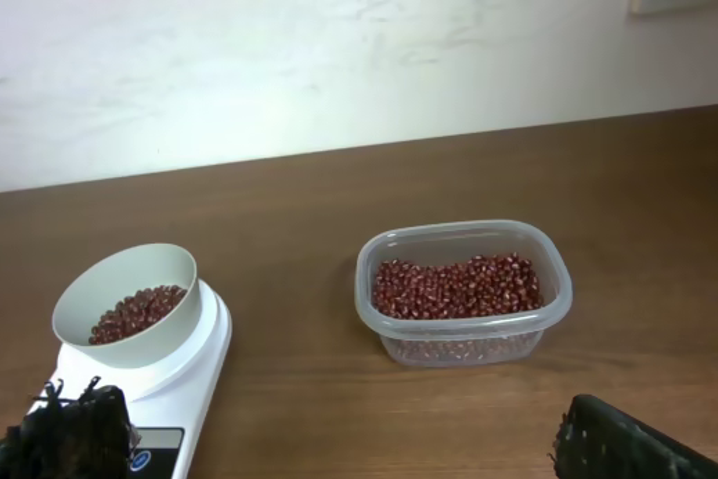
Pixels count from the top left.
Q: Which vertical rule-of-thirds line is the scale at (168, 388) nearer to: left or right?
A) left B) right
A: A
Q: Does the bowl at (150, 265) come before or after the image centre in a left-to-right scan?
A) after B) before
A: B
